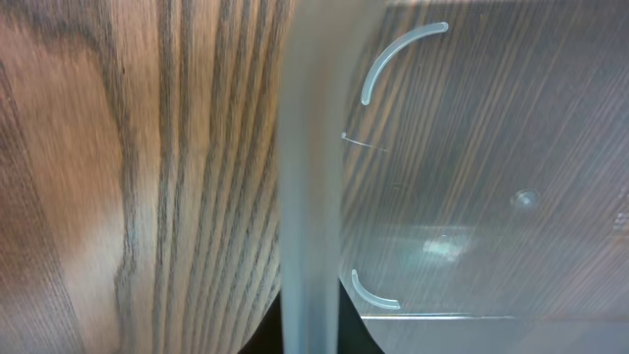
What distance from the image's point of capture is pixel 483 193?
0.148 meters

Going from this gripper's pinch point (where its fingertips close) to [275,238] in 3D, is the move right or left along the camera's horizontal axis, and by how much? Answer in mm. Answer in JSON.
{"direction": "left", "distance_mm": 19}

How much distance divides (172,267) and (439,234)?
0.142m

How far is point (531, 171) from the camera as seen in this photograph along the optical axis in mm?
143

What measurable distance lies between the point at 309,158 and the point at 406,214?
55 mm

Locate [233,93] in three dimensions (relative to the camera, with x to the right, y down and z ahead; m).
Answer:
(-0.032, -0.034, 0.127)

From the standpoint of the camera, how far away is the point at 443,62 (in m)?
0.121

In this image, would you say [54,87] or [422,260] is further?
[422,260]

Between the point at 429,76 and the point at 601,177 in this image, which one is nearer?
the point at 429,76

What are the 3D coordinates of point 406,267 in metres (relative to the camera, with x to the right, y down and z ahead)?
(0.049, 0.048, 0.171)

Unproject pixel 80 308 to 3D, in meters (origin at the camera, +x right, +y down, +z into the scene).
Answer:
(-0.141, 0.078, 0.189)

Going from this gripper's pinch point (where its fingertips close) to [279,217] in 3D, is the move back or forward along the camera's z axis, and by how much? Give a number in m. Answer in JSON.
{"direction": "forward", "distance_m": 0.060}

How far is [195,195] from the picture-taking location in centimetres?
15.0

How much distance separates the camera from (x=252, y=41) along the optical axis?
0.385ft

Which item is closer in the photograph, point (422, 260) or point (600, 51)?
point (600, 51)

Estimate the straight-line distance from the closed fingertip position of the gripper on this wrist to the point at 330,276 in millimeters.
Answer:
80

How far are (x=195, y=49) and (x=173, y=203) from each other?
72 mm

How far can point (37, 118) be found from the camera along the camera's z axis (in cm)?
13.2

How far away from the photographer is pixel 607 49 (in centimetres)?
11.8

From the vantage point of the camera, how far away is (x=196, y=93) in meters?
0.127

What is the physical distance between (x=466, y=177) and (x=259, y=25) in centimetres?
10.8

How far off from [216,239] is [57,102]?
89mm

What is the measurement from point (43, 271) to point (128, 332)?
0.202 ft

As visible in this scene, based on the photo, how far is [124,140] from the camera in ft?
0.448

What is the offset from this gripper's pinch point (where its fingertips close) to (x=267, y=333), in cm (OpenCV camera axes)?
(-0.8, -0.4, -3.5)
